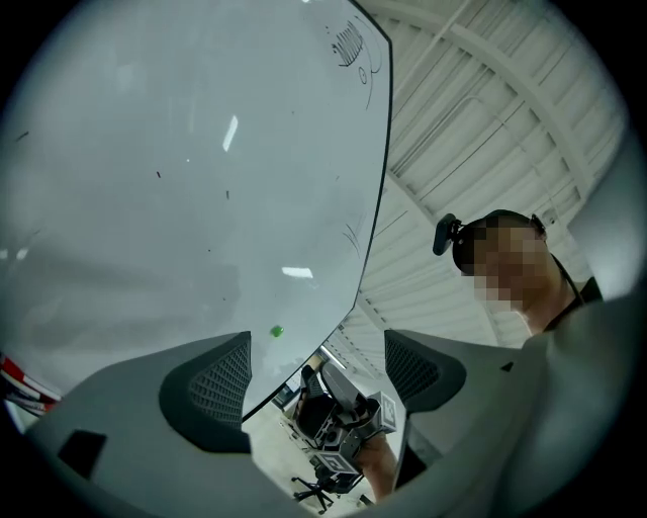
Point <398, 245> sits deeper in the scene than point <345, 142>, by 155.1 cm.
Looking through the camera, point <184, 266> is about 13.6 cm away.
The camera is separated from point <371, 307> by 271.1 cm.
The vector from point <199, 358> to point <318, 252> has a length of 30.8 cm.
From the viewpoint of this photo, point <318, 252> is 34.3 cm away.
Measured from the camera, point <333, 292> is 52.5 cm away.
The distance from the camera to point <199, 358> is 4.2 cm.
